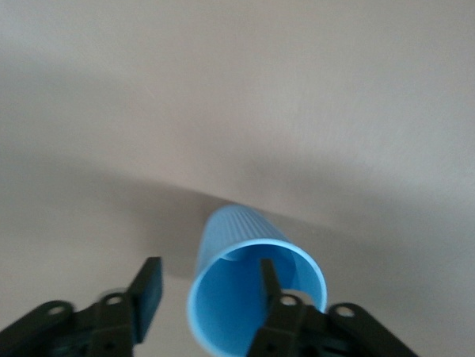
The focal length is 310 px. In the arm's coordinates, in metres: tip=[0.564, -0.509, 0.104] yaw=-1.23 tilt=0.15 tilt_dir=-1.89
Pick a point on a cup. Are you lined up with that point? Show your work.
Cup: pixel (241, 239)
Where the gripper would land: (205, 250)
Error right in the picture ≈ 0.019 m
Error up in the picture ≈ 0.022 m
Picture right, in the arm's axes = (cos(yaw), sin(yaw)) = (cos(-1.23), sin(-1.23)) = (0.334, -0.942)
Picture up, in the arm's axes = (-sin(yaw), cos(yaw)) = (0.942, 0.334)
Move = error right × picture right + error up × picture up = 0.019 × (0.334, -0.942) + 0.022 × (0.942, 0.334) = (0.027, -0.011) m
Target = tip + move = (0.564, -0.509) + (0.027, -0.011) = (0.591, -0.520) m
Distance to move = √(0.027² + (-0.011)²) = 0.029 m
Lined up (within 0.02 m)? 0.029 ≥ 0.02, so no
